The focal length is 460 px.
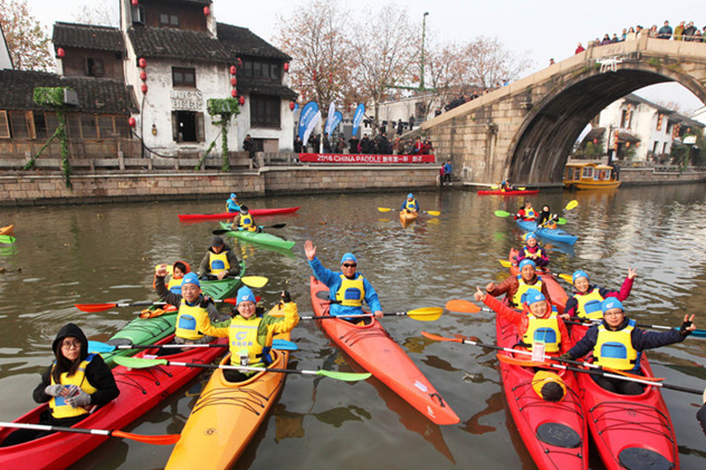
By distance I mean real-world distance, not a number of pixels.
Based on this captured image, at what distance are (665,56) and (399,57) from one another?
21329mm

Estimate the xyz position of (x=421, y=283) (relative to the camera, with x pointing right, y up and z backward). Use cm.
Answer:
(170, -123, -1149)

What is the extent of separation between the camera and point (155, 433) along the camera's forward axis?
536 cm

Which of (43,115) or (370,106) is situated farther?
(370,106)

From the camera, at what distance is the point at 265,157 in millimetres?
28509

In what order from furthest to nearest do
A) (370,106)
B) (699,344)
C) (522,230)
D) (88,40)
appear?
(370,106)
(88,40)
(522,230)
(699,344)

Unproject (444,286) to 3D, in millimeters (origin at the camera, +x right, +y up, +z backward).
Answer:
(2206, -1280, -11230)

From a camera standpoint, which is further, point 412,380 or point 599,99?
point 599,99

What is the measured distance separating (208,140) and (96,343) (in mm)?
25001

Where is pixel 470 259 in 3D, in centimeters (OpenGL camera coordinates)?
(352, -77, -1391)

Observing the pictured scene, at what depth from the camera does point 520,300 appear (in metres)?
8.08

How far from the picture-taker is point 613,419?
4934mm

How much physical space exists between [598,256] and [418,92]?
4097cm

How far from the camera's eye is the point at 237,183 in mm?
26321

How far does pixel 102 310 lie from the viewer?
892 cm

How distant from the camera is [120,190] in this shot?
2365 cm

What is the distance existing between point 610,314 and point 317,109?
84.2ft

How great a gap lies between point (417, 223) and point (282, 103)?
16.6 meters

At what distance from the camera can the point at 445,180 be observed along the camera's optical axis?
1379 inches

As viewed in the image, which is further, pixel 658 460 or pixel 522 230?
pixel 522 230

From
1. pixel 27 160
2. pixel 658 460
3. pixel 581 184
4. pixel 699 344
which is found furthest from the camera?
pixel 581 184

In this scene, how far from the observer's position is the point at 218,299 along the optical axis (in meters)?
9.01

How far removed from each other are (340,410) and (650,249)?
14523mm
